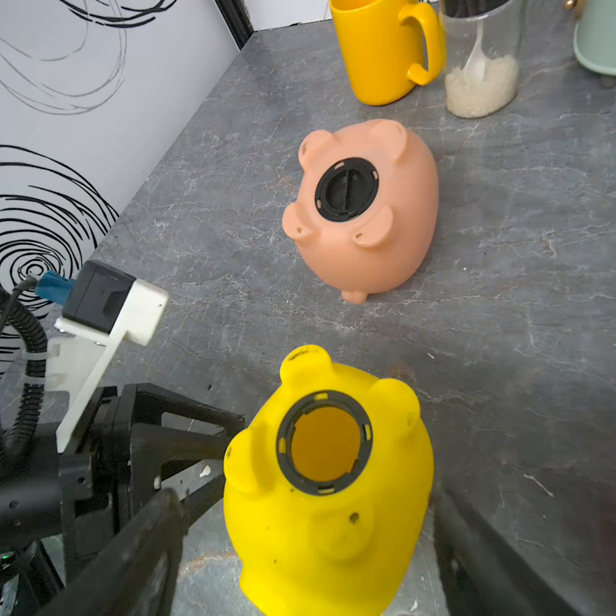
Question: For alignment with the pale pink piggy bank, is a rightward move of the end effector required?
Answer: yes

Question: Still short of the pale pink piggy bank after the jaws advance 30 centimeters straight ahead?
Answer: no

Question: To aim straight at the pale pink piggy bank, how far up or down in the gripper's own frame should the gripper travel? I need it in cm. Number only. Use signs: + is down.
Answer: -3.6

